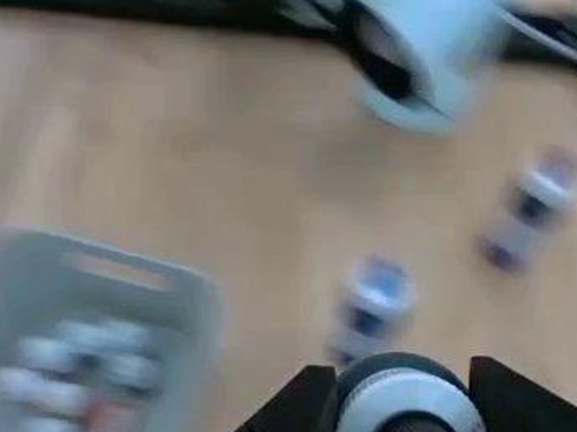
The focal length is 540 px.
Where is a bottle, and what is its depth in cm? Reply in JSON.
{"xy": [542, 194], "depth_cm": 34.8}
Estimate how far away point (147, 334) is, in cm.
34.6
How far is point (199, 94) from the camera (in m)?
0.47
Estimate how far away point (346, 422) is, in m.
0.09
